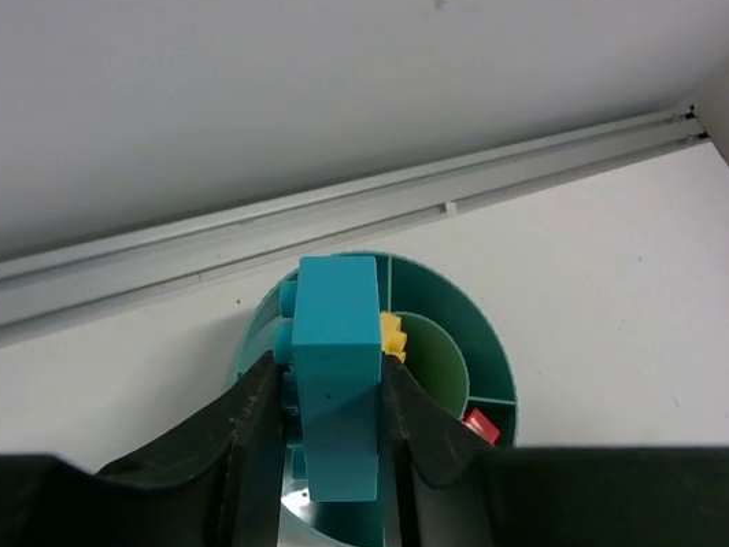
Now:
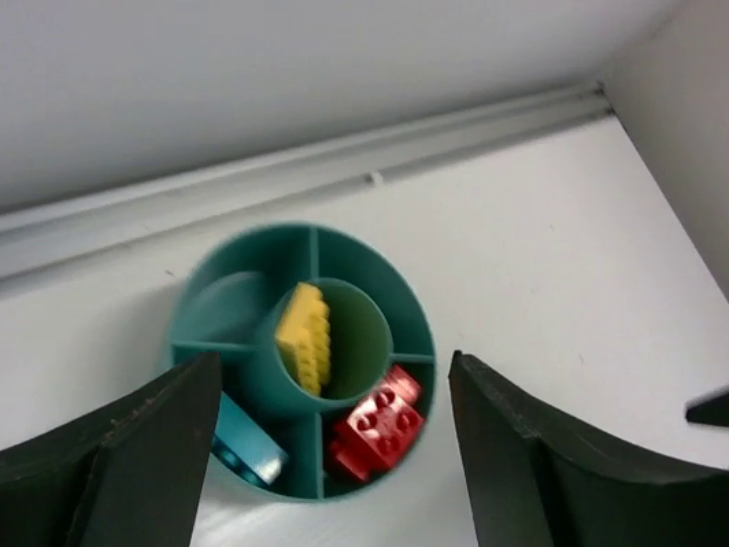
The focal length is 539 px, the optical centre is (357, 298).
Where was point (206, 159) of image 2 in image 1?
[279, 189]
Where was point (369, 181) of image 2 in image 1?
[443, 211]
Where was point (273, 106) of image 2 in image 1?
[347, 135]
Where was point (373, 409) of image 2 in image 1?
hidden
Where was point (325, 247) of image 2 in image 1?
[399, 278]
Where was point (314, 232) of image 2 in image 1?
[389, 262]
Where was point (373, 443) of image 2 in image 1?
hidden
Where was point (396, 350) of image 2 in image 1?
[474, 392]
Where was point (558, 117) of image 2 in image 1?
[645, 143]
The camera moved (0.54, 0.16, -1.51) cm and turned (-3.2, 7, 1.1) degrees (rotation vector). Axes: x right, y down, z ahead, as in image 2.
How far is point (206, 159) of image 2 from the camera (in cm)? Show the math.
In image 1: (279, 189)
Lens distortion: small
Corrected for the turn = (279, 189) rotated by (3.2, -7, -1.1) degrees = (206, 156)
Disparity in y = 156 − 159 = -3 px, too small to triangulate
Depth ≈ 42.5 cm
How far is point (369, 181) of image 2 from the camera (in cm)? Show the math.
In image 1: (443, 211)
Lens distortion: small
Corrected for the turn = (443, 211) rotated by (3.2, -7, -1.1) degrees = (375, 180)
Disparity in x = 375 − 369 = 6 px, too small to triangulate
Depth ≈ 48.4 cm
